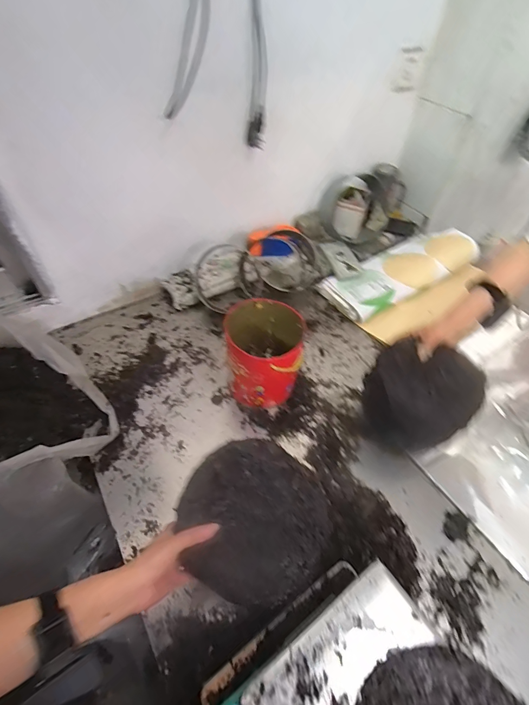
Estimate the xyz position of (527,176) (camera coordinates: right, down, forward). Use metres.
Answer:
(0.954, -0.641, 1.336)

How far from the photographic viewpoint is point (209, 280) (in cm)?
102.4

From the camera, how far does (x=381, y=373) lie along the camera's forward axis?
73.3 cm

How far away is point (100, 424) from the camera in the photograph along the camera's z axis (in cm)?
76.2

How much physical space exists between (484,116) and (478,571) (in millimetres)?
1112

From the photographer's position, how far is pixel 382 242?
115.1 centimetres

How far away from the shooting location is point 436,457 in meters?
0.755

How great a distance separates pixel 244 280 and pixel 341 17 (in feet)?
2.088

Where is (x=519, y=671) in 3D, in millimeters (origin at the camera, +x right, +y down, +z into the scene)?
(391, 489, 565)

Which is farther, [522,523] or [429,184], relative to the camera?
[429,184]

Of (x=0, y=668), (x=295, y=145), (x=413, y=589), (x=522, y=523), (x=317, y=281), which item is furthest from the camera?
(x=317, y=281)

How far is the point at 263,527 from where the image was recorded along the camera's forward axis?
501 millimetres

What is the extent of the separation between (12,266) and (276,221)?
0.706 metres

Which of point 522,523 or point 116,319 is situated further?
point 116,319

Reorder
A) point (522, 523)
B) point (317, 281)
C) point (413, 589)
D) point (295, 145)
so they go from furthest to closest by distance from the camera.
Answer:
point (317, 281) > point (295, 145) > point (522, 523) > point (413, 589)

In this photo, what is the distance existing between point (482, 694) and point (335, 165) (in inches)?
45.50

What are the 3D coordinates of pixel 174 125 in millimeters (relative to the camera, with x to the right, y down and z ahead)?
(-196, -498, 806)

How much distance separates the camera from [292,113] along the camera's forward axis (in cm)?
89.9

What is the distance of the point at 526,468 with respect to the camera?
0.815m

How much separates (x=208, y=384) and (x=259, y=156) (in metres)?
0.586

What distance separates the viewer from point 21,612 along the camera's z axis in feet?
1.189

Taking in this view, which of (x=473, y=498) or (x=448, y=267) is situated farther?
(x=448, y=267)

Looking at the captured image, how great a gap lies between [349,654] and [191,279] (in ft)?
2.893
